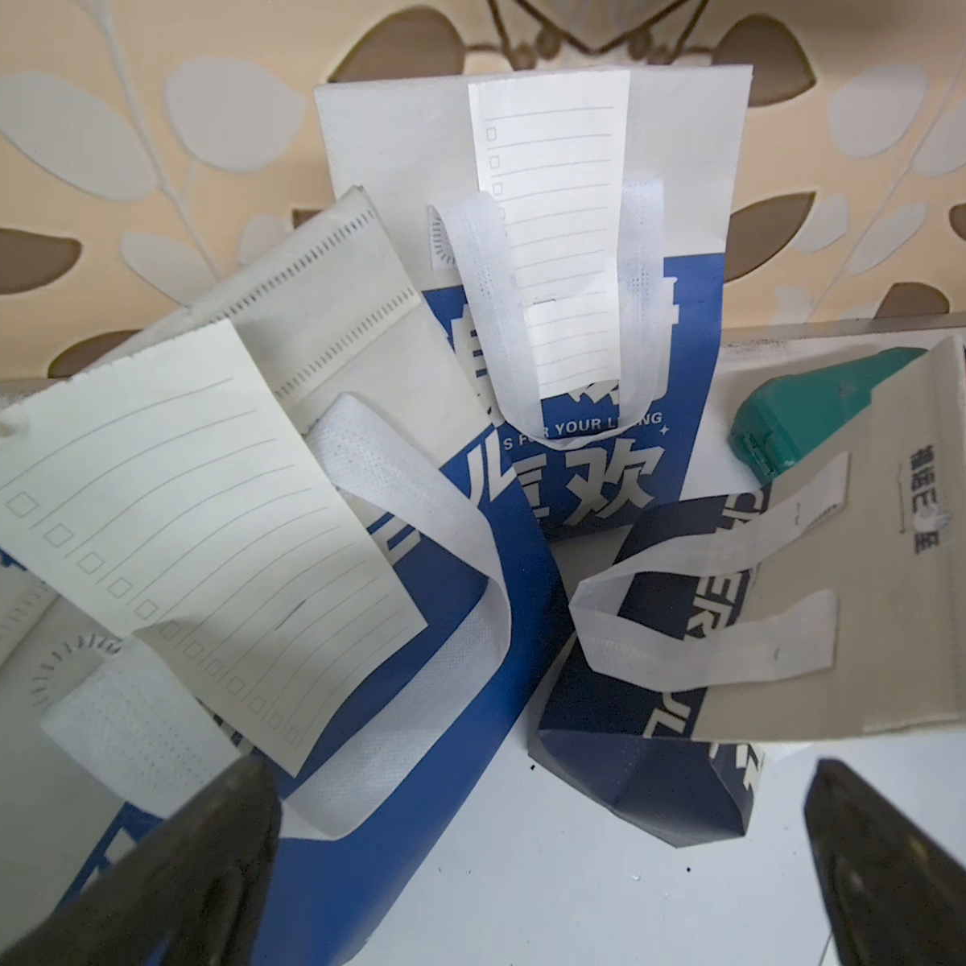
physical length of the lined receipt @ 154,491	5.3 inches
the lined receipt @ 154,491 or the big blue bag @ 401,132 nearer camera	The lined receipt
3D dist the big blue bag @ 401,132 to the lined receipt @ 154,491	6.4 inches
